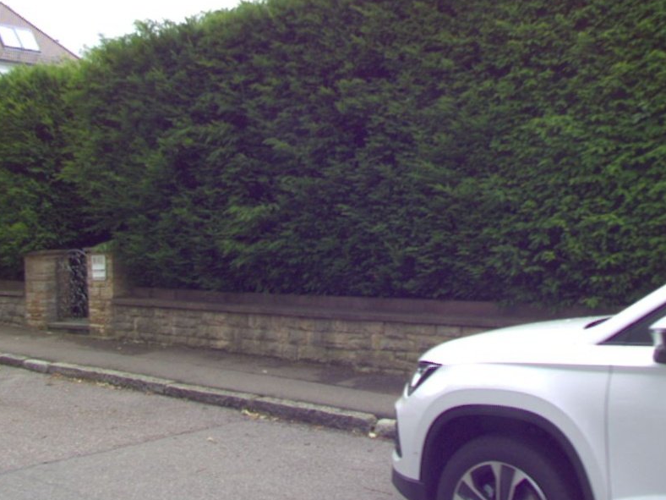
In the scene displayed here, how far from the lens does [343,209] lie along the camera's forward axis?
864 cm

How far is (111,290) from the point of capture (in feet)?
37.5

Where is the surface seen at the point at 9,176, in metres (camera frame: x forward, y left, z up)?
(12.98, 4.94, 1.09)

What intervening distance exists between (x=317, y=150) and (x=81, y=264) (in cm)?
557

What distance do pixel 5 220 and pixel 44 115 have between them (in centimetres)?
171

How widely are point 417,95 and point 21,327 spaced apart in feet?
26.5

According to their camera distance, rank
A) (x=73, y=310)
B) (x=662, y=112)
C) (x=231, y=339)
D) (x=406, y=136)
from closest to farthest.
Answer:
(x=662, y=112) < (x=406, y=136) < (x=231, y=339) < (x=73, y=310)

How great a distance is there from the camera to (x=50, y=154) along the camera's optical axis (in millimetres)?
12806

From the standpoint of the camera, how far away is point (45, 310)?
12700 mm

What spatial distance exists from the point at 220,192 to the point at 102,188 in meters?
2.27

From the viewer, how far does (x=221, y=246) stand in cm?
977

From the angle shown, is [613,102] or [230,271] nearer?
[613,102]

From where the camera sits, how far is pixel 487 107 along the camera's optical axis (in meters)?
7.44

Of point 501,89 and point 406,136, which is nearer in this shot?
point 501,89

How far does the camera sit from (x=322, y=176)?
856 cm

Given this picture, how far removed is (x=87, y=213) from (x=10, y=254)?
4.36ft

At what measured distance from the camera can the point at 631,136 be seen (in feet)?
21.8

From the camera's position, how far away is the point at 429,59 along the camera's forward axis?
7.71 meters

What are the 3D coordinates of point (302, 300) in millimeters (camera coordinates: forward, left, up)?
(9431, 327, -546)

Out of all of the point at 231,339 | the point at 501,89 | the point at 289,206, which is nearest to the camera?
the point at 501,89

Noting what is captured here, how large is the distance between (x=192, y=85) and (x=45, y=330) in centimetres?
470

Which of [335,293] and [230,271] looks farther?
[230,271]

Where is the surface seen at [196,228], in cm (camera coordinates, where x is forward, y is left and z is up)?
(1014, 164, 25)
